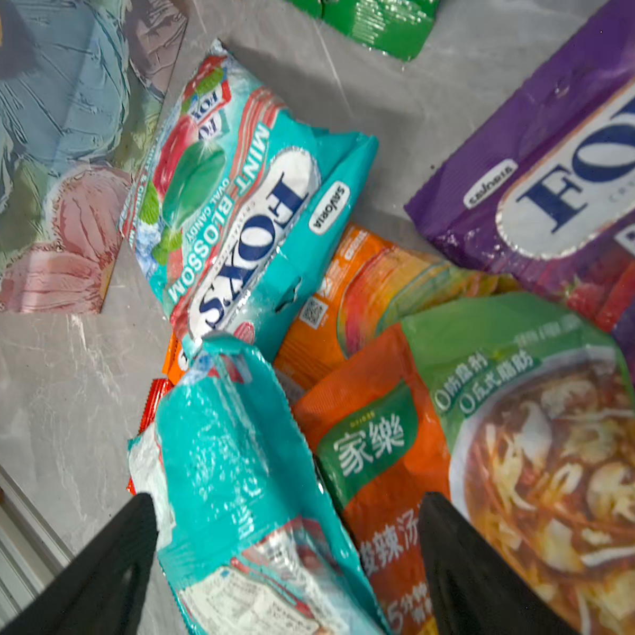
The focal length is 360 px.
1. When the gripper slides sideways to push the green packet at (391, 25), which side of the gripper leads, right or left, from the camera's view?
right
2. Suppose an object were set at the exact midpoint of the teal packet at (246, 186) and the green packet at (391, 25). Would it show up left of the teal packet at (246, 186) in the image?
no
